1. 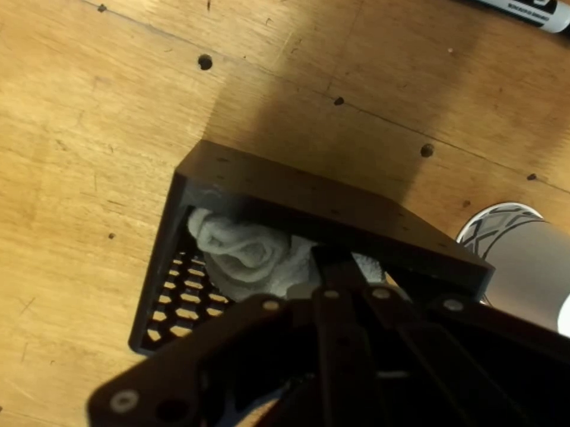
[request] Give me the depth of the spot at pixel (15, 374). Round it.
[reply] around 32 centimetres
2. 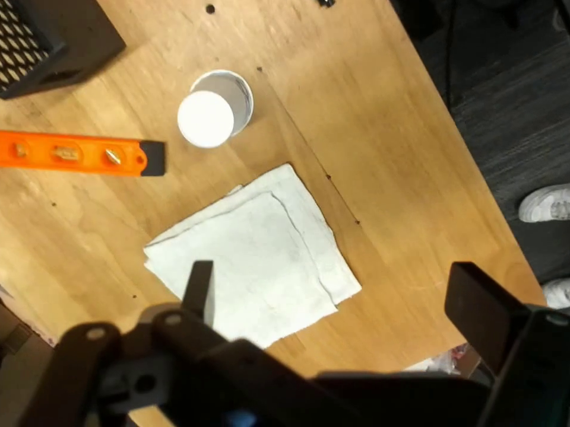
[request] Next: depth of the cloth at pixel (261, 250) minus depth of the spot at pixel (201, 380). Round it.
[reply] around 45 centimetres
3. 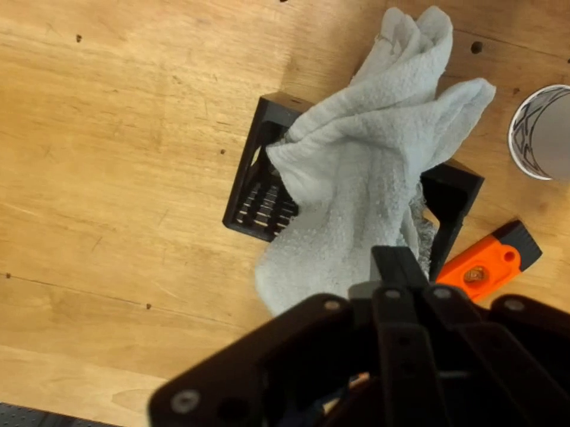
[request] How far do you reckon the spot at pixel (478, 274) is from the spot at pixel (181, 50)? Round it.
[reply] around 32 centimetres
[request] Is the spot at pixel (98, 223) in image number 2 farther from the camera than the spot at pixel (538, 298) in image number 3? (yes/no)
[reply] yes
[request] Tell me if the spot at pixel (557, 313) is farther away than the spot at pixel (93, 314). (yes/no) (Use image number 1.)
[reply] no
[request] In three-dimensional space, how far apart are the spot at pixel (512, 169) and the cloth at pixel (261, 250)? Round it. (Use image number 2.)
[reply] around 119 centimetres
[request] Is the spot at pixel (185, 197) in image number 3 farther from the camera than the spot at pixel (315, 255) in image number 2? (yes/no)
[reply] no
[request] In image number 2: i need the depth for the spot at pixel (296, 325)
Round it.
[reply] around 58 centimetres
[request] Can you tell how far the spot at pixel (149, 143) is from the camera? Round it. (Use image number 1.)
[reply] around 28 centimetres
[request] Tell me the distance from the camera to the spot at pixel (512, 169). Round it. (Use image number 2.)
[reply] around 145 centimetres
